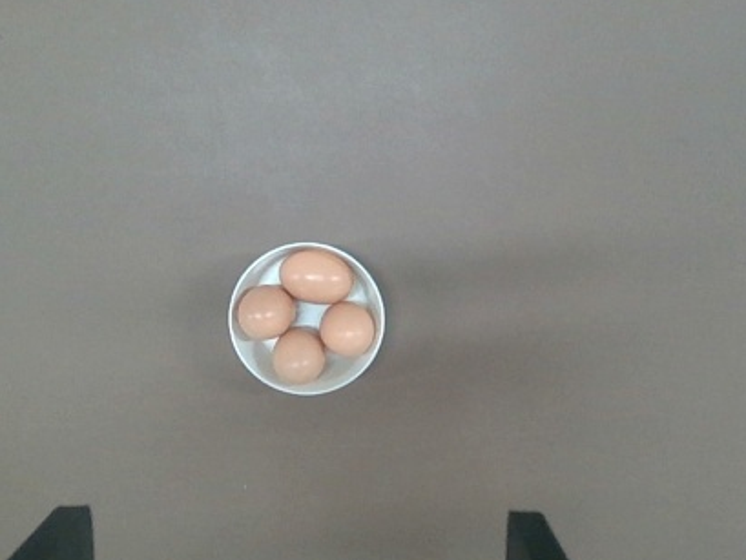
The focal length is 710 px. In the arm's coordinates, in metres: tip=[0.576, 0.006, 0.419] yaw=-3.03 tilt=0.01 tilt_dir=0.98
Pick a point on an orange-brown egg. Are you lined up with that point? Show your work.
Orange-brown egg: at (345, 325)
Spot straight below the gripper: (336, 287)
Gap right in the picture ≈ 0.007 m
Gap up in the picture ≈ -0.030 m
Picture right, in the arm's axes = (cos(yaw), sin(yaw)) = (cos(-3.03), sin(-3.03)) = (-0.994, -0.111)
Picture up, in the arm's axes = (-sin(yaw), cos(yaw)) = (0.111, -0.994)
Move = gap right × picture right + gap up × picture up = 0.007 × (-0.994, -0.111) + (-0.030) × (0.111, -0.994) = (-0.010, 0.029) m
Target = tip + move = (0.576, 0.006) + (-0.010, 0.029) = (0.566, 0.035) m
Length of the move = √((-0.010)² + 0.029²) = 0.031 m
Lined up (within 0.02 m)? 0.031 ≥ 0.02, so no
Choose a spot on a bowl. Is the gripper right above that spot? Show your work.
Bowl: at (341, 371)
Spot straight below the gripper: (336, 287)
Gap right in the picture ≈ 0.002 m
Gap up in the picture ≈ -0.068 m
Picture right, in the arm's axes = (cos(yaw), sin(yaw)) = (cos(-3.03), sin(-3.03)) = (-0.994, -0.111)
Picture up, in the arm's axes = (-sin(yaw), cos(yaw)) = (0.111, -0.994)
Move = gap right × picture right + gap up × picture up = 0.002 × (-0.994, -0.111) + (-0.068) × (0.111, -0.994) = (-0.010, 0.067) m
Target = tip + move = (0.576, 0.006) + (-0.010, 0.067) = (0.566, 0.073) m
Length of the move = √((-0.010)² + 0.067²) = 0.068 m
Lined up (within 0.02 m)? 0.068 ≥ 0.02, so no
